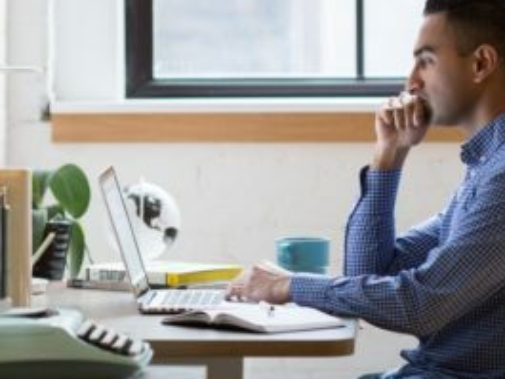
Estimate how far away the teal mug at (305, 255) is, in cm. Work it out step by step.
Endpoints: (274, 255), (330, 255)
Real size: about 10.6 cm
Size in the image = 330 - 274 = 56 px
Focal length: about 2740 px
Distance = focal length * real size / size in the image = 2740 * 10.6 / 56 = 518.6 cm
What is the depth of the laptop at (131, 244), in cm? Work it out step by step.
Endpoints: (99, 177), (214, 307)
Real size: about 31.7 cm
Size in the image = sqrt((214 - 99)^2 + (307 - 177)^2) = 174 px
Distance = focal length * real size / size in the image = 2740 * 31.7 / 174 = 499.2 cm
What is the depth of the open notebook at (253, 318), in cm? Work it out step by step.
Endpoints: (163, 318), (346, 322)
Real size: about 30.0 cm
Size in the image = sqrt((346 - 163)^2 + (322 - 318)^2) = 183 px
Distance = focal length * real size / size in the image = 2740 * 30.0 / 183 = 449.2 cm
